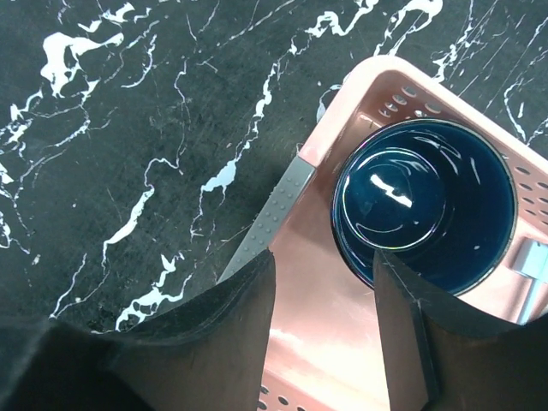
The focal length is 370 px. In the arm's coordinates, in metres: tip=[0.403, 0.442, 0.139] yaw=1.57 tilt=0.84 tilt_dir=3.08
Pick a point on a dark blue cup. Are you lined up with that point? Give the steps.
Dark blue cup: at (425, 205)
Spot straight below the gripper: (305, 230)
Gap right in the image: about 0.083 m
Gap up in the image: about 0.017 m
Image right, in the arm's axes = (cos(yaw), sin(yaw)) = (cos(1.57), sin(1.57)) = (0.001, 1.000)
Image up, in the arm's axes = (-sin(yaw), cos(yaw)) = (-1.000, 0.001)
Move = gap right * image right + gap up * image up = 0.083 * (0.001, 1.000) + 0.017 * (-1.000, 0.001) = (-0.017, 0.083) m
Goal = tip + move = (0.403, 0.442) + (-0.017, 0.083) = (0.386, 0.525) m
Distance to move = sqrt((-0.017)^2 + 0.083^2) = 0.085 m
Lined up (within 0.02 m)? 0.085 >= 0.02, so no
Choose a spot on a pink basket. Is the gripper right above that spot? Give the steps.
Pink basket: at (324, 364)
Spot straight below the gripper: (305, 230)
Gap right in the image: about 0.013 m
Gap up in the image: about -0.096 m
Image right, in the arm's axes = (cos(yaw), sin(yaw)) = (cos(1.57), sin(1.57)) = (0.001, 1.000)
Image up, in the arm's axes = (-sin(yaw), cos(yaw)) = (-1.000, 0.001)
Move = gap right * image right + gap up * image up = 0.013 * (0.001, 1.000) + (-0.096) * (-1.000, 0.001) = (0.096, 0.013) m
Goal = tip + move = (0.403, 0.442) + (0.096, 0.013) = (0.499, 0.455) m
Distance to move = sqrt(0.096^2 + 0.013^2) = 0.097 m
Lined up (within 0.02 m)? 0.097 >= 0.02, so no
